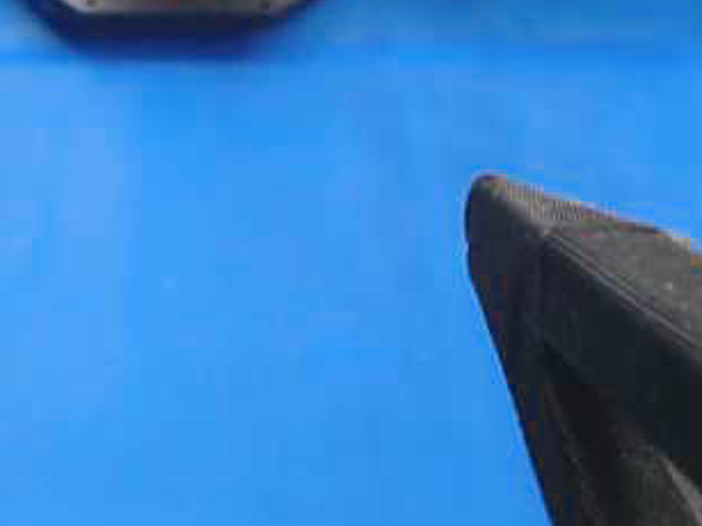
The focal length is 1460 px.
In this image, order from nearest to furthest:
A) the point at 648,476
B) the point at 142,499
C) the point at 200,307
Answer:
the point at 648,476, the point at 142,499, the point at 200,307

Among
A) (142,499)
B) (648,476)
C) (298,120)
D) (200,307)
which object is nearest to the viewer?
(648,476)

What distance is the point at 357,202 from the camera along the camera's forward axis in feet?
1.93

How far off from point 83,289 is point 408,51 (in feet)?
0.65

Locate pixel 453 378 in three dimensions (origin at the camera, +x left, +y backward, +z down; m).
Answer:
(-0.036, -0.532, 0.041)

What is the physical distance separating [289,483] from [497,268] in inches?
13.62

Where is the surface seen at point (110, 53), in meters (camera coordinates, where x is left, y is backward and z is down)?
(0.105, -0.632, -0.092)

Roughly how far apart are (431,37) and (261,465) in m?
0.24

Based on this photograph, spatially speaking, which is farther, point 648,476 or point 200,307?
point 200,307

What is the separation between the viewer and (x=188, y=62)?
0.63 metres

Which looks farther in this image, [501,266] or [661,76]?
[661,76]

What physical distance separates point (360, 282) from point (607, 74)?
0.567 ft

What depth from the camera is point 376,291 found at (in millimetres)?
556

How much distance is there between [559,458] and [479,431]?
37.9 centimetres

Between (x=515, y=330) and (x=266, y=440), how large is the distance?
35.9 centimetres

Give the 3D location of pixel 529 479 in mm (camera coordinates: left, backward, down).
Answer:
(-59, -505, 72)

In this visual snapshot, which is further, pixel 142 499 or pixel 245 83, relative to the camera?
pixel 245 83

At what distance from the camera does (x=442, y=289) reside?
0.56 metres

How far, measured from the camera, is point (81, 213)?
1.865ft

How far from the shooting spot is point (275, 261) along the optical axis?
22.10 inches

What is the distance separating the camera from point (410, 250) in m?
0.57

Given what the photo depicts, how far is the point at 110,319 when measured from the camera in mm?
534

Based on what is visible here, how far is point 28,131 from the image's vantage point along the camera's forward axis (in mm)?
596
